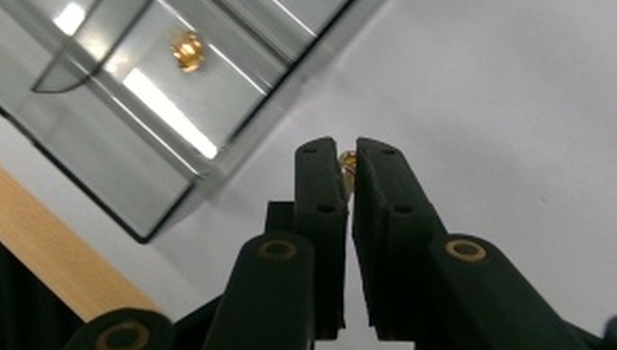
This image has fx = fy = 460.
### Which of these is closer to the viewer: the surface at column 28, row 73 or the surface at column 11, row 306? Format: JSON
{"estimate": "surface at column 28, row 73"}

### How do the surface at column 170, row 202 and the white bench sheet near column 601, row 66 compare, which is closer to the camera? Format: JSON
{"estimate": "white bench sheet near column 601, row 66"}

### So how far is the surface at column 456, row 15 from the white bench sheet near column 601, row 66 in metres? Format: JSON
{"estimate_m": 0.048}

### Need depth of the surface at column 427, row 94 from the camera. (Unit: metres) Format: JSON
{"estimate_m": 0.152}

